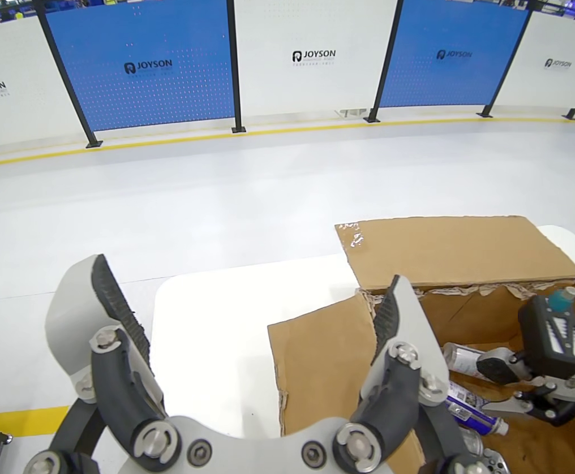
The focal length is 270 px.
How far is pixel (x=191, y=172) from where the picture was taken?

2.17m

Pixel (x=157, y=257) or the white perforated fence panels @ (x=312, y=96): which one is nearer the camera? (Use "skip" if it's out of view.)

pixel (x=157, y=257)

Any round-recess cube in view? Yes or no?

no

